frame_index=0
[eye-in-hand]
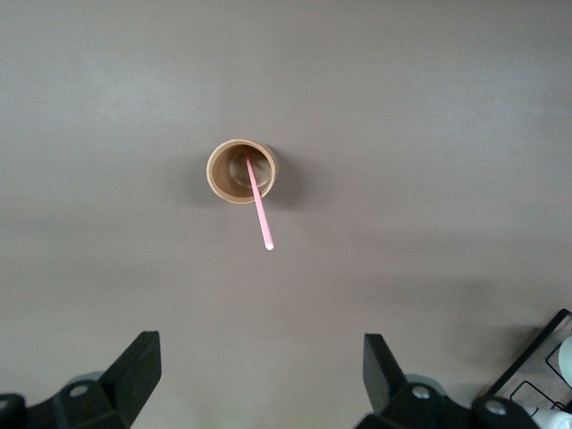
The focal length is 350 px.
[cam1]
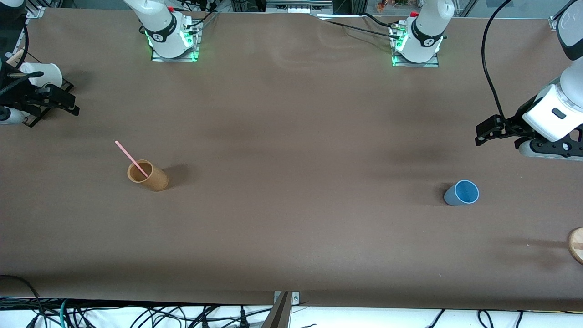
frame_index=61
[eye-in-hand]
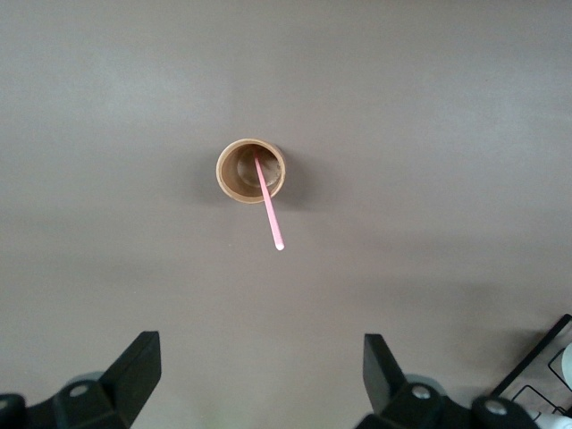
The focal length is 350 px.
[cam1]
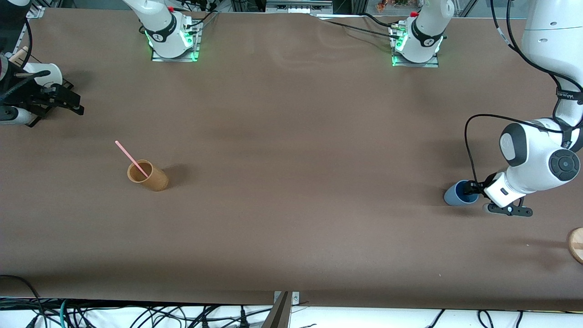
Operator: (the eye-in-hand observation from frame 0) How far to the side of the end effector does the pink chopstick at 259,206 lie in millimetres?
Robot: 19 millimetres left
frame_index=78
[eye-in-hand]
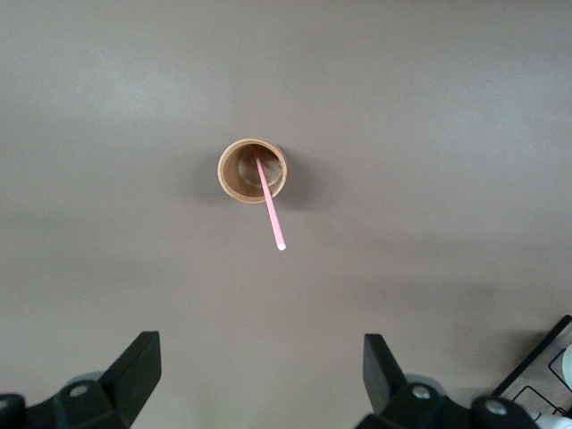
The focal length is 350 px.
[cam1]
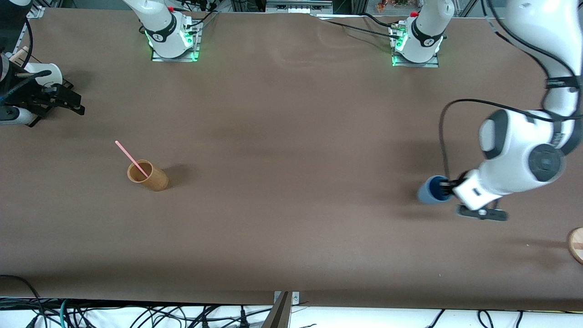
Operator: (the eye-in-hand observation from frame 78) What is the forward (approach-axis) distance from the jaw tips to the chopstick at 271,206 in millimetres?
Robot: 242 millimetres
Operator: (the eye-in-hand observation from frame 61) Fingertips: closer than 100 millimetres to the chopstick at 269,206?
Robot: no
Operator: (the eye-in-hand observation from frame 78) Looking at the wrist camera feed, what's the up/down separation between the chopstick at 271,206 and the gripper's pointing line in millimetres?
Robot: 43 millimetres up
